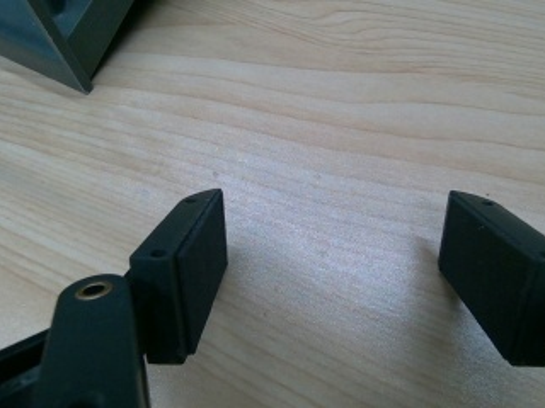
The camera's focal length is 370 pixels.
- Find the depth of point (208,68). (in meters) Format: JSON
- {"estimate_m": 0.148}
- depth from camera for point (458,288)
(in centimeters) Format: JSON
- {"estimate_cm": 8.7}
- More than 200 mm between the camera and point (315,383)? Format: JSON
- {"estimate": false}
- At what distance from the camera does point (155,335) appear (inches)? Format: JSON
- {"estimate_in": 2.7}
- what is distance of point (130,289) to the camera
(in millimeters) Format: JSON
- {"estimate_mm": 68}
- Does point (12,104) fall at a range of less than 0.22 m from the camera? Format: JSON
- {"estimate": true}
